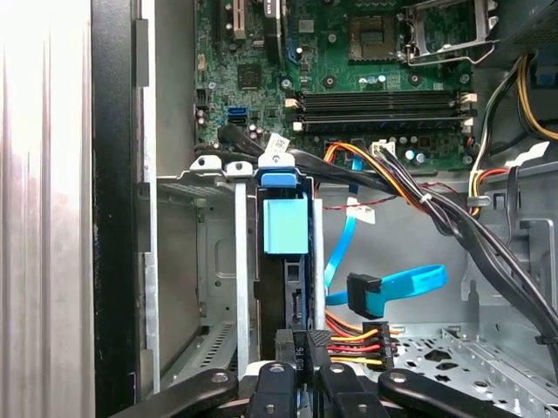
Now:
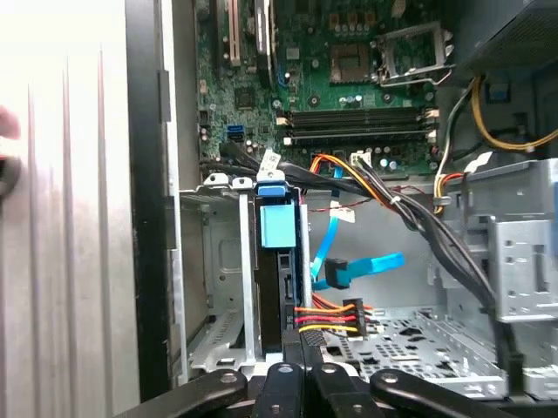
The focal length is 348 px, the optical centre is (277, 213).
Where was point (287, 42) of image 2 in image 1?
[300, 12]
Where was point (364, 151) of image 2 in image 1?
[388, 140]
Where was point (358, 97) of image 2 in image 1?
[382, 78]
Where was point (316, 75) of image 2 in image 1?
[333, 51]
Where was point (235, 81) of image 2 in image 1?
[239, 56]
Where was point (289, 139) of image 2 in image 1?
[299, 124]
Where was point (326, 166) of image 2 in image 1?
[342, 157]
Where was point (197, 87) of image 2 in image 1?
[195, 63]
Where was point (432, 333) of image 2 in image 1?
[464, 358]
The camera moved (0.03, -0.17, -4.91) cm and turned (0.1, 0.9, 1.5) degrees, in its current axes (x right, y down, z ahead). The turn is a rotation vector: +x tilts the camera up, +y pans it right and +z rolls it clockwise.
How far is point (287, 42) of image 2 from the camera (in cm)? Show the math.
Match in image 1: (300, 12)
Lens distortion: small
Without the rotation = (300, 12) rotated by (-0.1, -0.9, -1.5) degrees = (289, 13)
Parallax in y = 13 - 42 = -29 px
Pixels from centre = 13 - 213 = -200 px
Depth = (focal length × move down - pixels from centre × move ahead) / parallax = (348 × (-0.17) - (-200) × (-4.91)) / (-29) = (-59.16 - 982) / (-29) = -1041.16 / (-29) = 35.9 cm
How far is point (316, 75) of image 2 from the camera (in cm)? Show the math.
Match in image 1: (333, 51)
Lens distortion: small
Without the rotation = (333, 51) rotated by (-0.1, -0.9, -1.5) degrees = (323, 51)
Parallax in y = 51 - 75 = -24 px
Pixels from centre = 51 - 213 = -162 px
Depth = (focal length × move down - pixels from centre × move ahead) / parallax = (348 × (-0.17) - (-162) × (-4.91)) / (-24) = (-59.16 - 795.42) / (-24) = -854.58 / (-24) = 35.6 cm
